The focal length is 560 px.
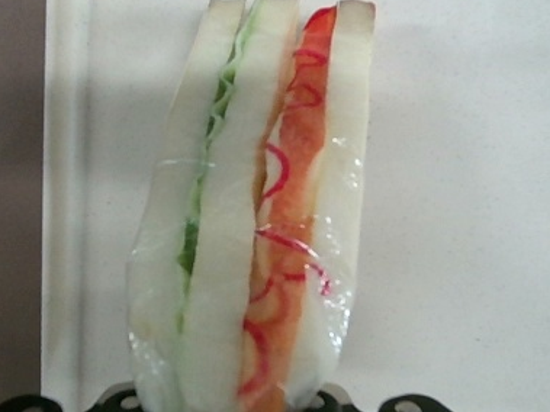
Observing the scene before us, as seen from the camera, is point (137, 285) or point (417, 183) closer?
point (137, 285)

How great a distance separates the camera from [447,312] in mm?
213

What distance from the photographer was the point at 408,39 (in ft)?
0.62

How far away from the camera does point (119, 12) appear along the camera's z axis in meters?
0.19

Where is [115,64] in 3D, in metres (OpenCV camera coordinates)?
(-0.056, -0.050, 0.196)

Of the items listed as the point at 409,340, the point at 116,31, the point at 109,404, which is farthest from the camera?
the point at 409,340

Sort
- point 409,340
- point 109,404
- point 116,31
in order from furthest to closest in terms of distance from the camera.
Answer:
point 409,340 → point 116,31 → point 109,404

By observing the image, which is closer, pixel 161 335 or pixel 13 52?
pixel 161 335

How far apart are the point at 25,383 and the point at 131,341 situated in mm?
144

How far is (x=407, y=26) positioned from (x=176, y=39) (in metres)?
0.08

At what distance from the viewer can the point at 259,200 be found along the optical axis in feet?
0.44

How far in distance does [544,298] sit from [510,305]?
1.3 cm

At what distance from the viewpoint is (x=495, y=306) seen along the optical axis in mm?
211

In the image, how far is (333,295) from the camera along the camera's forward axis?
0.13m

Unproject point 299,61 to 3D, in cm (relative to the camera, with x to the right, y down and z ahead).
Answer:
(0.7, -4.1, 15.7)

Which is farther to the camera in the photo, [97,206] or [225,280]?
[97,206]

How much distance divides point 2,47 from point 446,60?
0.16 meters

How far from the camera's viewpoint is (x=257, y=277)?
0.12 m

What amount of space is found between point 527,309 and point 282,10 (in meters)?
0.14

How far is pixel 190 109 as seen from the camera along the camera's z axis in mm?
152

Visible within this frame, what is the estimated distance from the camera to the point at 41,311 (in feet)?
0.75

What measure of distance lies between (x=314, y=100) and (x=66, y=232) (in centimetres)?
11.5

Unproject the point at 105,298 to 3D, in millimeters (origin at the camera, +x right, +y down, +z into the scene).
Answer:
(-66, 36, 221)
